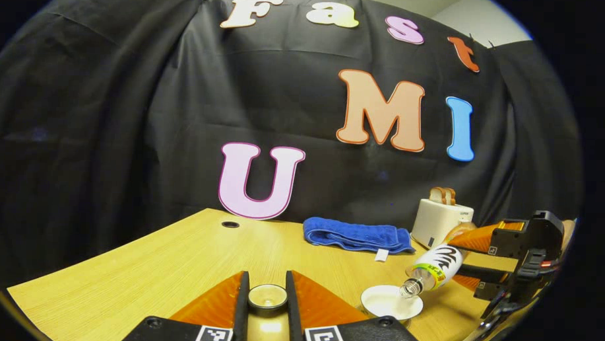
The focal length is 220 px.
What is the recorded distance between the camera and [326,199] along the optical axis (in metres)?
0.744

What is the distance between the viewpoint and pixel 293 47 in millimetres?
726

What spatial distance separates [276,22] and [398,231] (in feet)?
3.554

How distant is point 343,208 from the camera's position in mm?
745

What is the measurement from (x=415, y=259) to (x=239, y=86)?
89.1 cm

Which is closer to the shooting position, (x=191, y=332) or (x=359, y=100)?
(x=191, y=332)

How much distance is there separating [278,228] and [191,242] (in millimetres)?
289

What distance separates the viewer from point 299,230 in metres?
0.647

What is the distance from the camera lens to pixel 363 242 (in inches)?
20.96

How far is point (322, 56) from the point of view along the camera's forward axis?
720 mm

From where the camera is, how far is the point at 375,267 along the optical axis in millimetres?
408

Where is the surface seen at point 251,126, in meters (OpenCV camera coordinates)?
(-0.186, -0.189, 0.759)

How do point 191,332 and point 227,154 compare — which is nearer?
point 191,332

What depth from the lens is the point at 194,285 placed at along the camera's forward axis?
239mm

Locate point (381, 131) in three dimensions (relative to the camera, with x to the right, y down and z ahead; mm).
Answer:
(285, -156, 707)

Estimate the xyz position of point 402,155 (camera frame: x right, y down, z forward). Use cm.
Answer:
(36.8, -6.4, 71.0)

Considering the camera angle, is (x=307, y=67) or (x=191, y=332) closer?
(x=191, y=332)

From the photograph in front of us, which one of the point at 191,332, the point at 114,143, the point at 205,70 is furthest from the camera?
the point at 205,70

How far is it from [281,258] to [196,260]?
0.577 feet

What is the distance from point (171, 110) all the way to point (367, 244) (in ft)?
2.680

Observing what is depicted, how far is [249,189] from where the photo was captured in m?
0.757

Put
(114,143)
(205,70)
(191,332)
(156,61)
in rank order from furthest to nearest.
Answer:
(205,70) > (156,61) > (114,143) > (191,332)

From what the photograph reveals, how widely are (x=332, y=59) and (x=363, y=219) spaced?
69.4 centimetres
